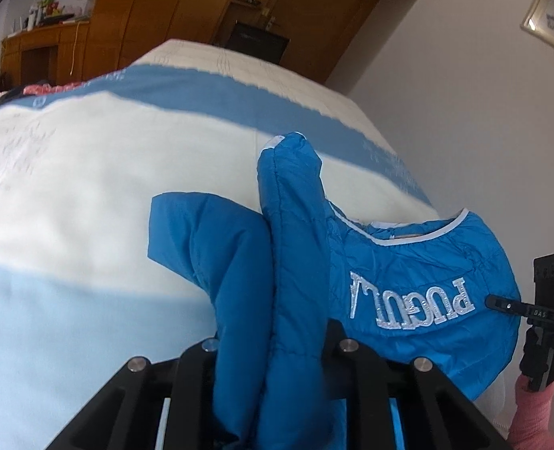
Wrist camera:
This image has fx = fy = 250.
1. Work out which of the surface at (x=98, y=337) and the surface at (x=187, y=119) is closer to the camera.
That's the surface at (x=98, y=337).
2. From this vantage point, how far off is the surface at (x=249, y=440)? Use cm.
It's about 5.6 cm away.
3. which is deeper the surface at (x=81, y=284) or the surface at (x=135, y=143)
the surface at (x=135, y=143)
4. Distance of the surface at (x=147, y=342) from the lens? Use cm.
About 15.6 cm.
